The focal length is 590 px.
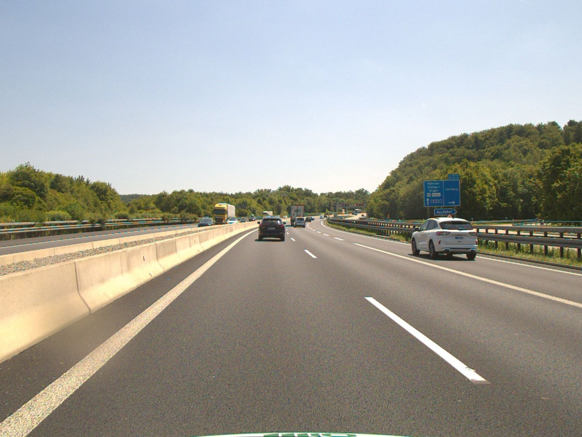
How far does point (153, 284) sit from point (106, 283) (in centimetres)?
277

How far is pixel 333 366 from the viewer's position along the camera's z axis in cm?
610

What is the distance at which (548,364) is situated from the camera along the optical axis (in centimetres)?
645

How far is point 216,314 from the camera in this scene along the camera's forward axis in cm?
943

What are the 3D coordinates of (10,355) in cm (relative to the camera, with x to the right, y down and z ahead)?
(-299, 139, 620)

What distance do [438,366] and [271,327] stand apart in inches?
110

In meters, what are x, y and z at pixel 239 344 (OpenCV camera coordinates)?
(-0.62, 1.47, 7.18)

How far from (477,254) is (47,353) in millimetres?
19172

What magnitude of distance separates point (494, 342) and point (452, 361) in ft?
5.03

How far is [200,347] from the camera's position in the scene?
704cm

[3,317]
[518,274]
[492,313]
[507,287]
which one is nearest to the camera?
[3,317]

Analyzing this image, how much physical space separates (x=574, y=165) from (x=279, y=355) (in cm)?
6630

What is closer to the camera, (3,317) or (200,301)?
(3,317)

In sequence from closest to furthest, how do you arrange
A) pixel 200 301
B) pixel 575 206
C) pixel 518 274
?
pixel 200 301
pixel 518 274
pixel 575 206

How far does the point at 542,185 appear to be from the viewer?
6814 centimetres

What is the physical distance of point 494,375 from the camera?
5.94m

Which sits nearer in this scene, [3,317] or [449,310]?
[3,317]

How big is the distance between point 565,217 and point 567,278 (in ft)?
173

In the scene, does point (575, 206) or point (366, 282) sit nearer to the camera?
point (366, 282)

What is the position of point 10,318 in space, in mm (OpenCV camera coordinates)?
(-3196, 1087, 6633)

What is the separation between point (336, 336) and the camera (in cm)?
779

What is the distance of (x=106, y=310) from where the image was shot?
9.60 meters

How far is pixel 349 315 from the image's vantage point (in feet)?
31.1
